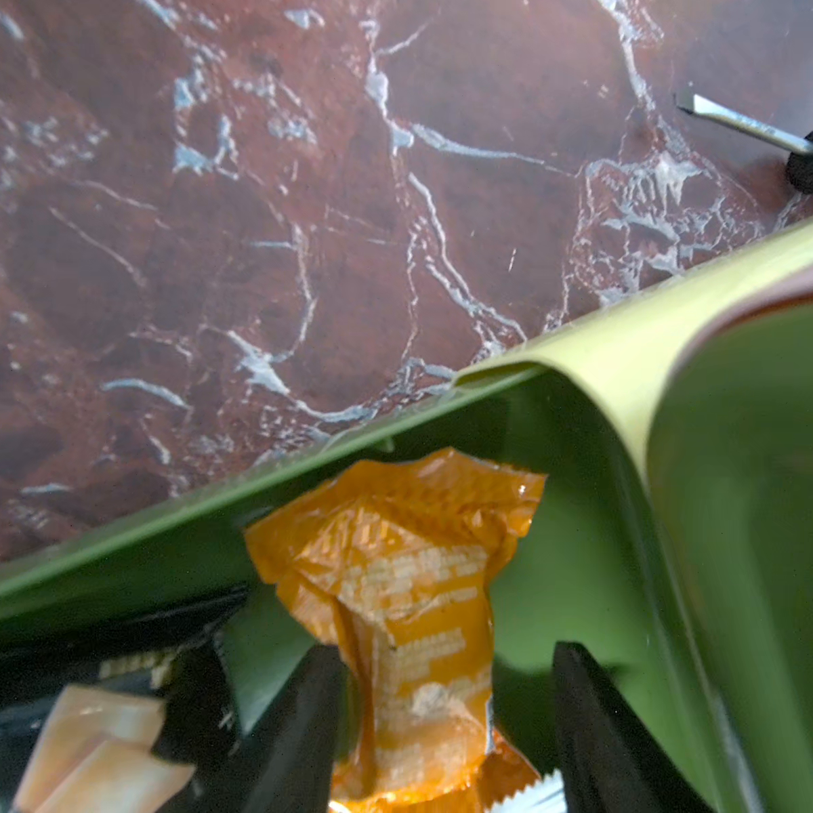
Forward distance along the tool axis, fingertips to the orange packet near column 381, row 557? 1.1 centimetres
how much to nudge the hand left or right for the black packet near column 155, row 653 5.7 centimetres to the left
For the gripper to line up with the orange packet near column 381, row 557, what vertical move in the end effector's frame is needed? 1.7 centimetres up
Is the orange packet near column 381, row 557 located on the left relative to the gripper in this image? Yes
